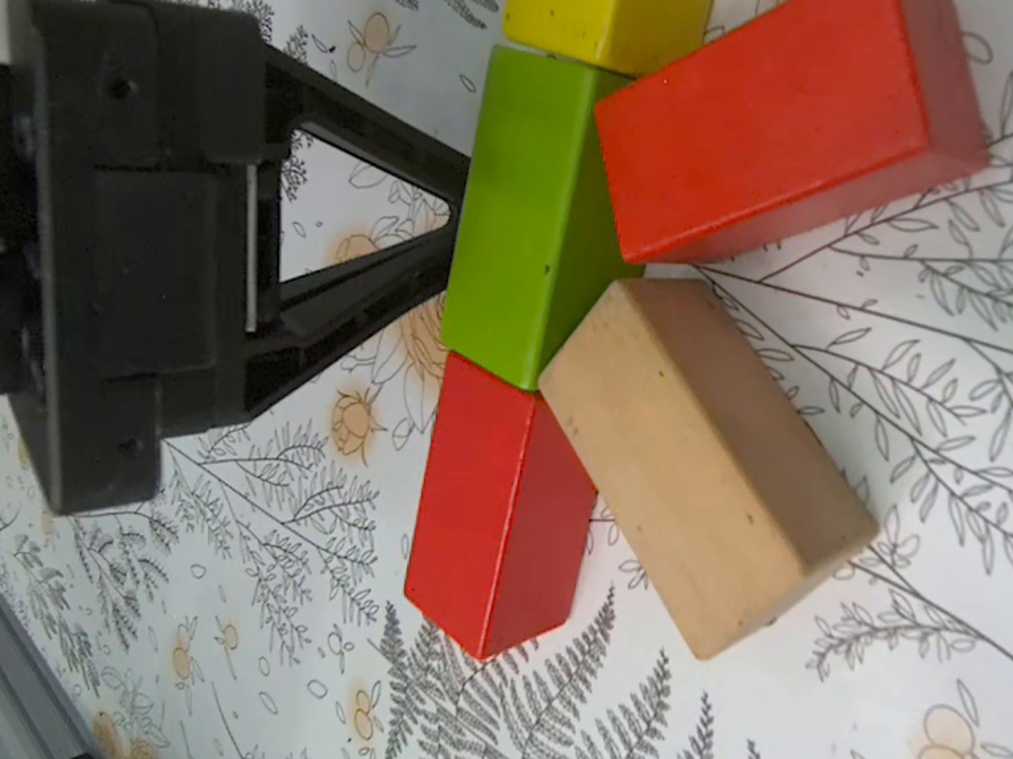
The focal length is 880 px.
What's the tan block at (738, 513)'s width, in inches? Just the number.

1.5

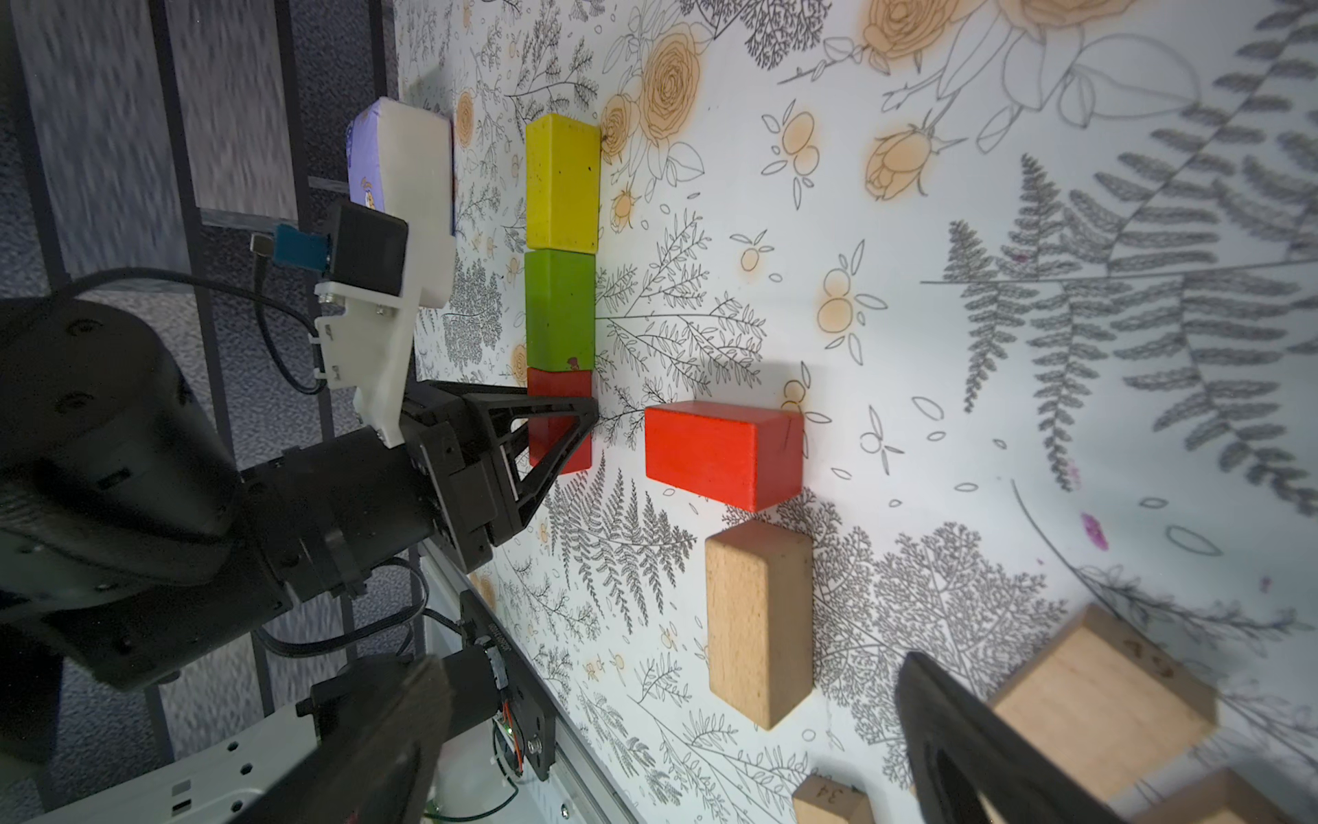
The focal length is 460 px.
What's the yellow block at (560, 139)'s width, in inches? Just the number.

1.5

